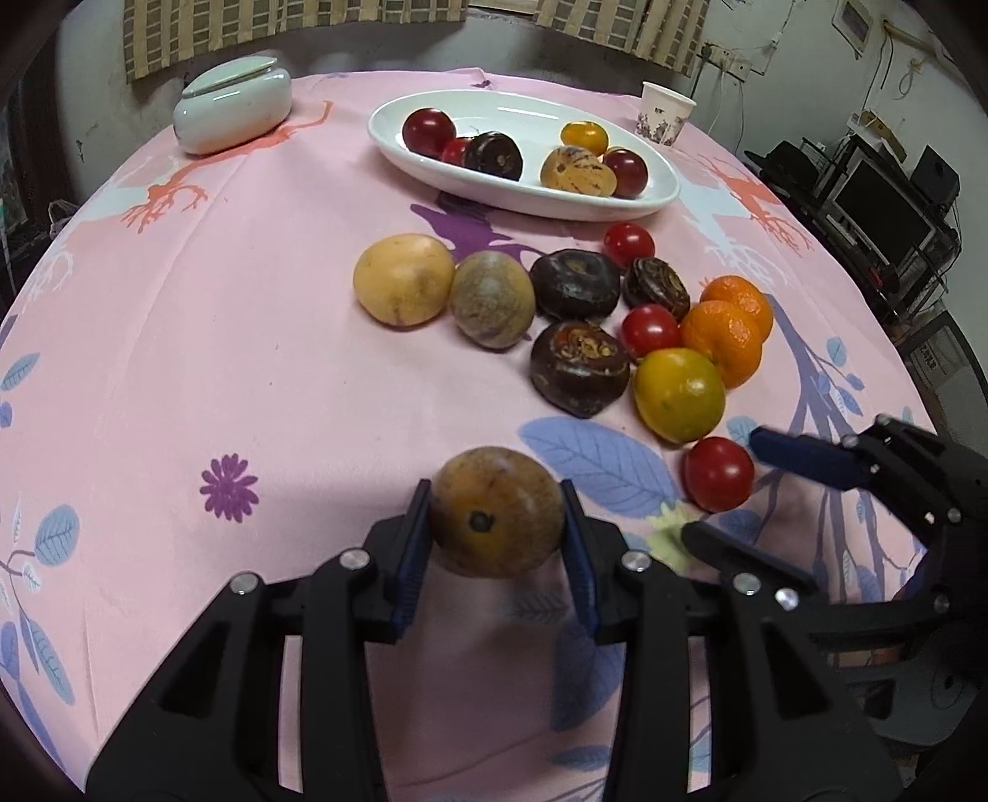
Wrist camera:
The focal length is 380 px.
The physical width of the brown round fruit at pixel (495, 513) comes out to thirty-eight millimetres.
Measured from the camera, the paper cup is three hundred thirty-seven millimetres away.
